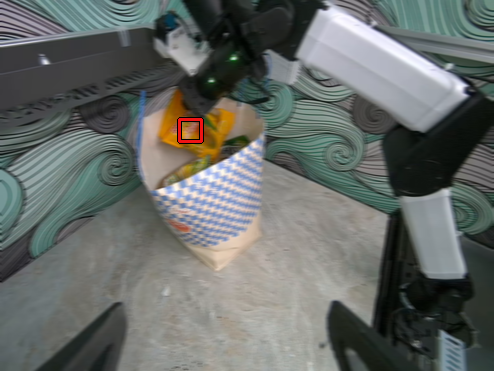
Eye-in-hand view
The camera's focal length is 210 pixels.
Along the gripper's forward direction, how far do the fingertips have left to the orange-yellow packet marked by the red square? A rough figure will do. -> 39 centimetres
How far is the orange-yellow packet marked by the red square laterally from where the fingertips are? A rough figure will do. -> 7 centimetres left
